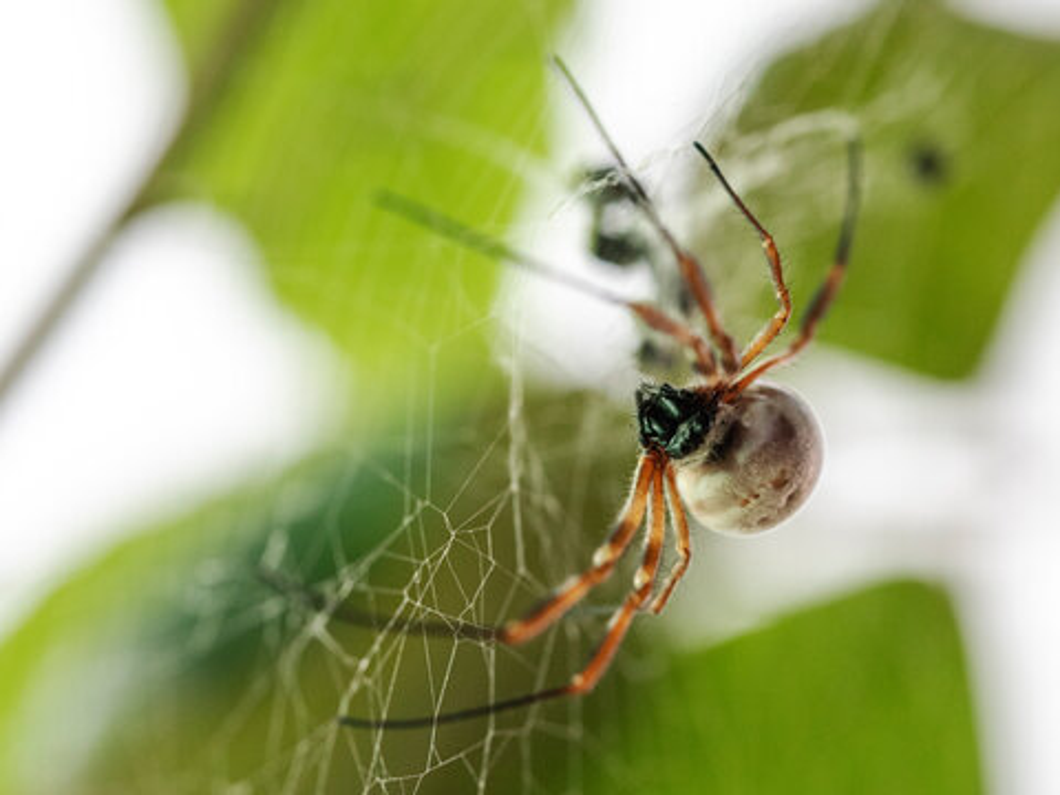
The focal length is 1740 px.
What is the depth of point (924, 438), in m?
0.169
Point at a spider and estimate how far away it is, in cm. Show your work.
Location: (681, 429)
Edges: (542, 701), (840, 131)
Apparent size = √((840 - 542)² + (701 - 131)²) = 643 px
Real size ≈ 4.3 cm
Depth = focal length × real size / apparent size = 1740 × 4.3 / 643 = 11.6 cm
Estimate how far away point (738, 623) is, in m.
0.153
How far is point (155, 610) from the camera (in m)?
0.154
